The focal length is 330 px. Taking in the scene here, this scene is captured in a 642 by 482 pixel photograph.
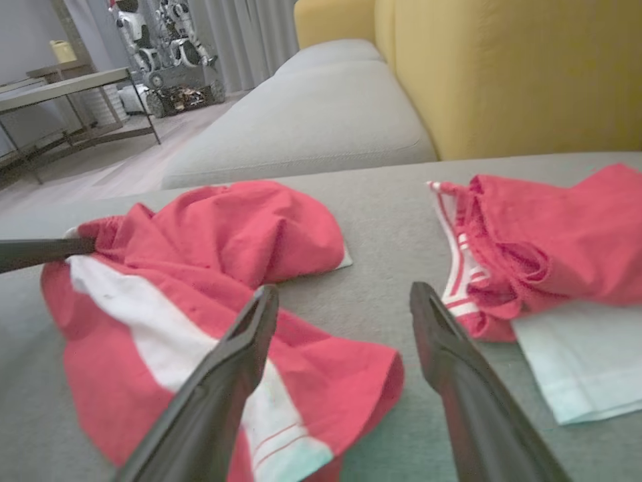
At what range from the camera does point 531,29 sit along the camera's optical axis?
1.416ft

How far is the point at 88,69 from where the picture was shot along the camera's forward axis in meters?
2.864

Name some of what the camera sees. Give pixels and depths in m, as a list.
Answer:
- yellow upholstered backrest (533,67): 0.454 m

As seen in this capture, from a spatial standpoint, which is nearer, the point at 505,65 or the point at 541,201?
the point at 541,201

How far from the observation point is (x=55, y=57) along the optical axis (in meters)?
2.866

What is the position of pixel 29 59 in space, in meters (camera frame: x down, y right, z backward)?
(-1.403, -2.256, -2.675)

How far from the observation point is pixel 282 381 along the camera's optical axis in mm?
139

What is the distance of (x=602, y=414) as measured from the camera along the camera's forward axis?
13.8 centimetres

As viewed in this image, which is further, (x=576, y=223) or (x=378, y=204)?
(x=378, y=204)

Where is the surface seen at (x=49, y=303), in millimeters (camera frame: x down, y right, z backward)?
(45, -195, -240)

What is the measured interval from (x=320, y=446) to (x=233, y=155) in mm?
617

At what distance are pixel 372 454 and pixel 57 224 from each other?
48.5cm

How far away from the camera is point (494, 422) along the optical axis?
56 mm

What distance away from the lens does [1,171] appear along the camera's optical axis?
7.868ft

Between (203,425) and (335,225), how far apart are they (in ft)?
0.705

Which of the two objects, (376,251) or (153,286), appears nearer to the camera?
(153,286)

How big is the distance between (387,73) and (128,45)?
3.179 metres

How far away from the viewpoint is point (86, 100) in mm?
2960
